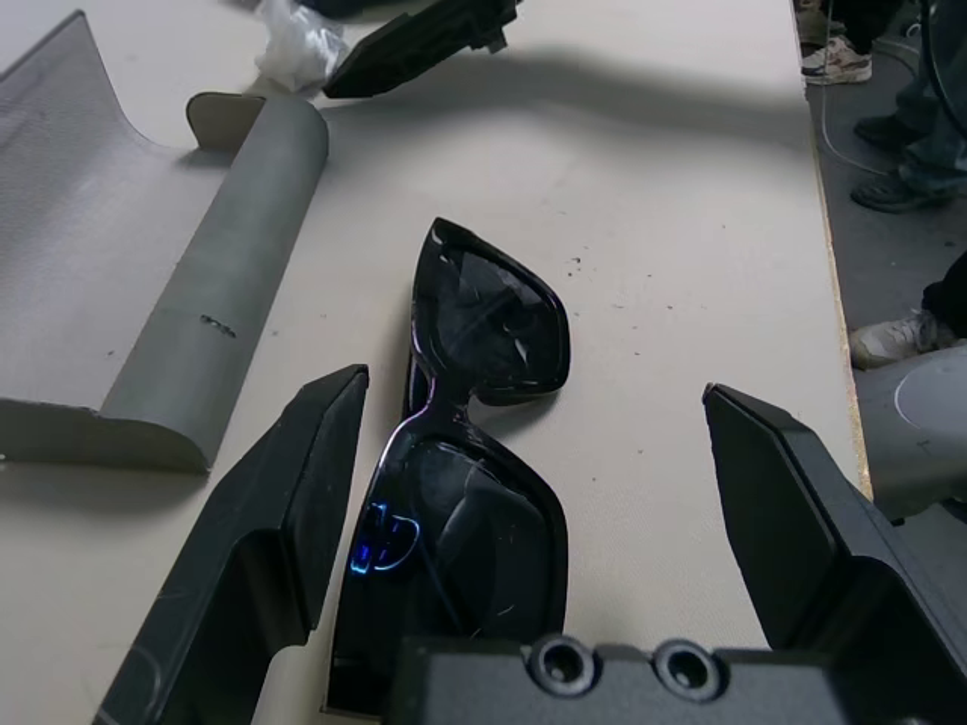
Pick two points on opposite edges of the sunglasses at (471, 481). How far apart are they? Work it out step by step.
Physical size ≈ 4.6 cm
Endpoints: (378, 462), (556, 499)
Apparent size = √((556 − 378)² + (499 − 462)²) = 182 px
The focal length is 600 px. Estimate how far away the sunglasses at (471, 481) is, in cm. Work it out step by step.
Depth = focal length × physical size ÷ apparent size = 600 × 4.6 ÷ 182 = 15.2 cm
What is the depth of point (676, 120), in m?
0.284
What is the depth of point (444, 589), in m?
0.128
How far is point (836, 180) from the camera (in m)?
1.581
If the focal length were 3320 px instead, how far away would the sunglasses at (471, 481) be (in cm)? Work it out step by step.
Depth = focal length × physical size ÷ apparent size = 3320 × 4.6 ÷ 182 = 83.9 cm
